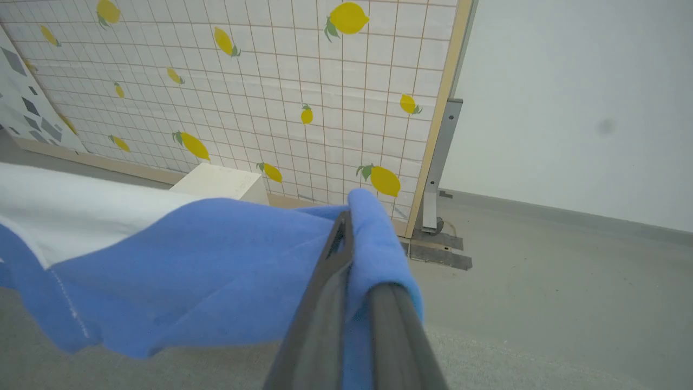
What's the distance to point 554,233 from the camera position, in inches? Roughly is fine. 33 inches
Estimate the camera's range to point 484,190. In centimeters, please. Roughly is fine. 85 centimeters
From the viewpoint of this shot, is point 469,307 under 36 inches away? yes
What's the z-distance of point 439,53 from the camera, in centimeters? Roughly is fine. 48 centimeters
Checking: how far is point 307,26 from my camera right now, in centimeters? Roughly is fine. 52 centimeters
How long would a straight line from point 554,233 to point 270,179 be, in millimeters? 928 millimeters
